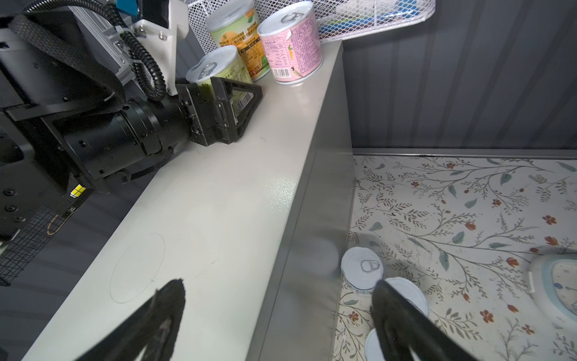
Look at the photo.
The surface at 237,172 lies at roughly 8.6 inches from the camera.
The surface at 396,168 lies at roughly 21.3 inches from the camera.
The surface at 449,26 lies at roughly 14.0 inches from the camera.
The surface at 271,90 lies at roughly 11.5 inches from the camera.
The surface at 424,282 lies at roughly 15.2 inches from the camera.
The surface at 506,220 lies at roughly 15.5 inches from the camera.
